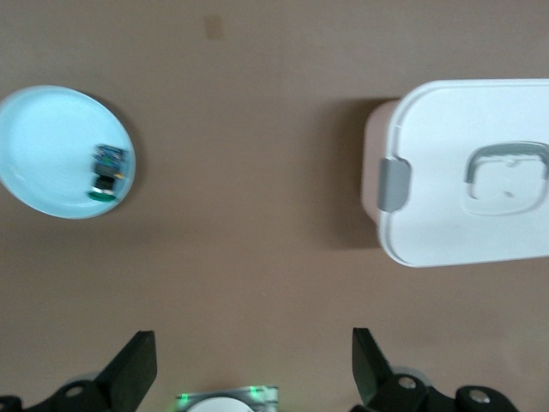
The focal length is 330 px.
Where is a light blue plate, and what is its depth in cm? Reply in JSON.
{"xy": [52, 124], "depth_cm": 47.0}
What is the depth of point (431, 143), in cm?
39.1
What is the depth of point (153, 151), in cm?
50.0
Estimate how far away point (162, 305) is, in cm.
57.9
